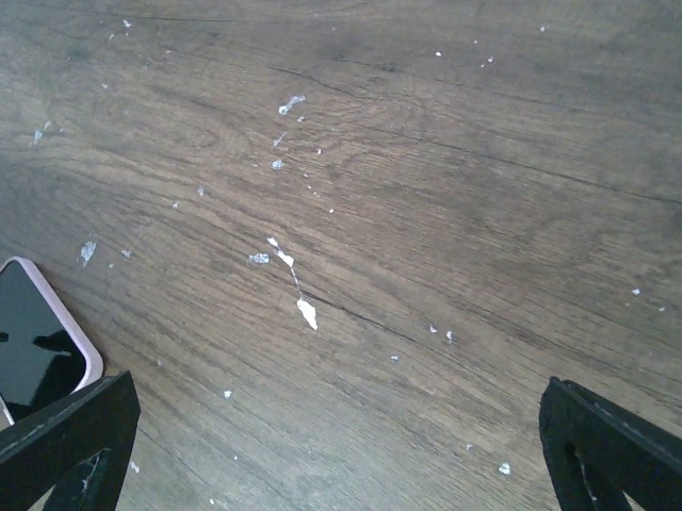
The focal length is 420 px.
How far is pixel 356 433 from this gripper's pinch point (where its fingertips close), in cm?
13.4

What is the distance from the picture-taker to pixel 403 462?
0.204 metres

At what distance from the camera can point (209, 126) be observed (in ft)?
1.049

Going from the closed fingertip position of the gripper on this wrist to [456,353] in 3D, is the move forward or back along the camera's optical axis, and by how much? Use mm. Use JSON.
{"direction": "forward", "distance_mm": 114}

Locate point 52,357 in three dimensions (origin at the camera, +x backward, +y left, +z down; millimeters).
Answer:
(-293, 204, 73)

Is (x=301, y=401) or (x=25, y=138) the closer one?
(x=301, y=401)

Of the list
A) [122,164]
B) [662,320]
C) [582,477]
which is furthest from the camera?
[122,164]

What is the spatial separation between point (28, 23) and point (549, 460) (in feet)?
2.087

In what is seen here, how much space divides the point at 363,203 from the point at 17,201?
1.114ft

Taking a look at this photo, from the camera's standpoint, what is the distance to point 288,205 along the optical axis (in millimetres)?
271

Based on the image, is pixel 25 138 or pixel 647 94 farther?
pixel 25 138

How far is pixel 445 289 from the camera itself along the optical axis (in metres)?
0.220

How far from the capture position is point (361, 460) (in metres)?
0.211

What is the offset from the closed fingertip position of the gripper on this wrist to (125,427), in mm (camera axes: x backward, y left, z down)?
(6, 48, 3)

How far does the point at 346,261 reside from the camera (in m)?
0.245

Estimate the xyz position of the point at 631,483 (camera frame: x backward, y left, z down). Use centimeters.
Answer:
(-6.5, -4.6, 3.6)

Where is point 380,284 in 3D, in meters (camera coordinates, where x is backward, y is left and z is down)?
(-0.234, -0.024, 0.016)

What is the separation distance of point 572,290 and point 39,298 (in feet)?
1.193

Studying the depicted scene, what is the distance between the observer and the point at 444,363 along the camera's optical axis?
0.210 metres

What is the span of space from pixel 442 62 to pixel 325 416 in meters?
0.225

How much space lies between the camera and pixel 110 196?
338 millimetres

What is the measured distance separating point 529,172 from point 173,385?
24.8cm

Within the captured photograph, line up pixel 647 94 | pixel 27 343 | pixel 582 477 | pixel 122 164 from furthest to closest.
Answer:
pixel 122 164 → pixel 27 343 → pixel 647 94 → pixel 582 477

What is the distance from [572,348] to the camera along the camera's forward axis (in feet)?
0.628

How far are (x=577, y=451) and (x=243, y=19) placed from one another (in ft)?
1.222

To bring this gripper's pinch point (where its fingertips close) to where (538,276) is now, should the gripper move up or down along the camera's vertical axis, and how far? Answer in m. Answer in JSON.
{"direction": "up", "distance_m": 0.024}

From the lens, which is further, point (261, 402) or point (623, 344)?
point (261, 402)
